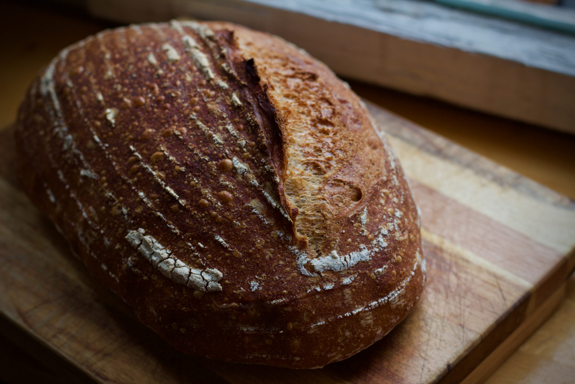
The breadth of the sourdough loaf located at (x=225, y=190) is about 6 inches.
